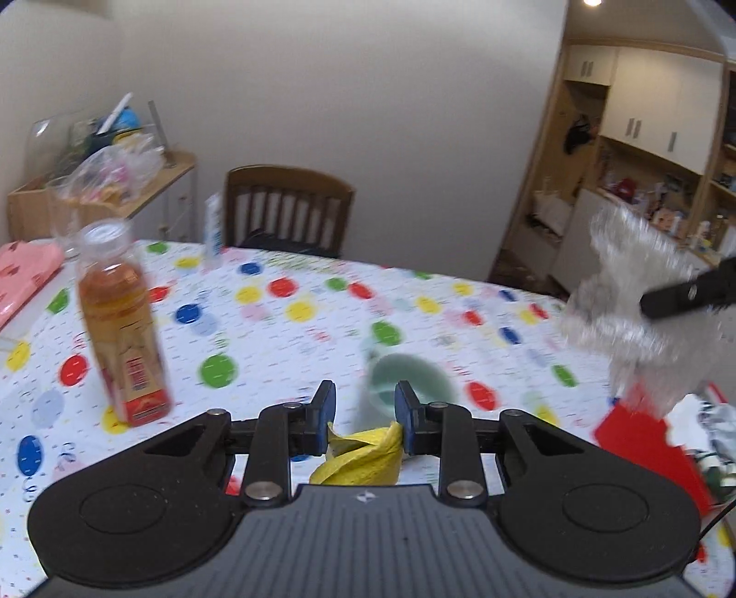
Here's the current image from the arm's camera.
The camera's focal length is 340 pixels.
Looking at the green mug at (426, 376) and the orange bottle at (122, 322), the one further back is the green mug.
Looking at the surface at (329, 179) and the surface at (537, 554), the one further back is the surface at (329, 179).
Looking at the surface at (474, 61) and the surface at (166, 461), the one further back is the surface at (474, 61).
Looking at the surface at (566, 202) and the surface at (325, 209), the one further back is the surface at (566, 202).
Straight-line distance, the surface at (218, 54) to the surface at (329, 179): 60 cm.
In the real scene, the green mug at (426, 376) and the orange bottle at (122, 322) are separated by 27 cm, point to point.
